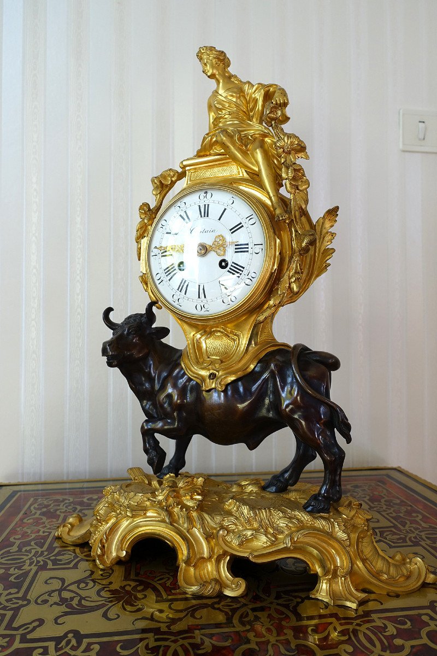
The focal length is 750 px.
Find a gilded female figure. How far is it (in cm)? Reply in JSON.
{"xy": [243, 123], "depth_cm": 83.4}
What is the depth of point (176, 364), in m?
0.826
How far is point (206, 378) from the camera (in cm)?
79.3
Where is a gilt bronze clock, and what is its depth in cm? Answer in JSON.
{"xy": [233, 230], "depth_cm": 79.8}
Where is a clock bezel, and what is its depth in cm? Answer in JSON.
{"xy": [265, 266], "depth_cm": 78.4}
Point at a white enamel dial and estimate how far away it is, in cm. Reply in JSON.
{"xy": [206, 251], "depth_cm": 80.3}
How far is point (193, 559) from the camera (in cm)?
72.6
